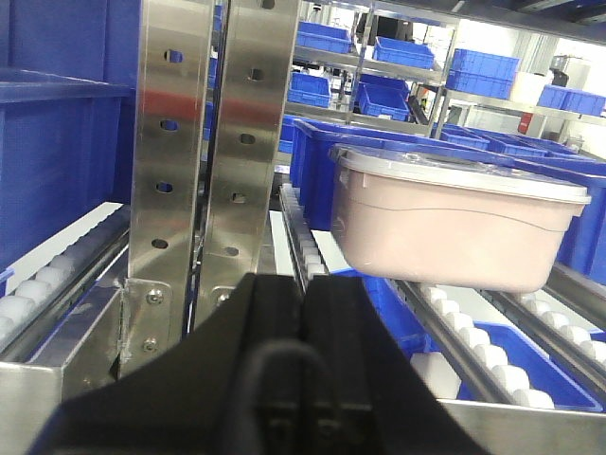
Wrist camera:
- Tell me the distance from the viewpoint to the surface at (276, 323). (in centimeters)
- approximately 9.4 cm
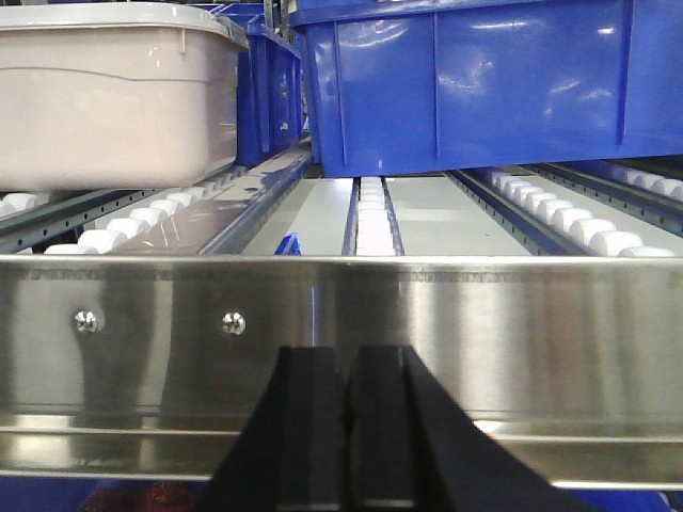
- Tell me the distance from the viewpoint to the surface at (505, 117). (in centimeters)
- approximately 54.8 cm
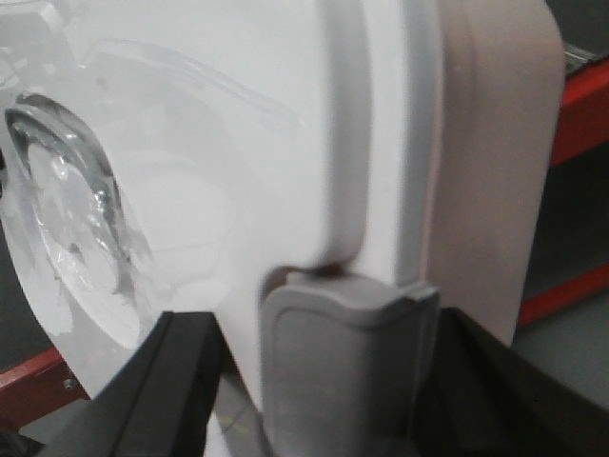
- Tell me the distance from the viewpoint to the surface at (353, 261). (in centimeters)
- approximately 8.4 cm
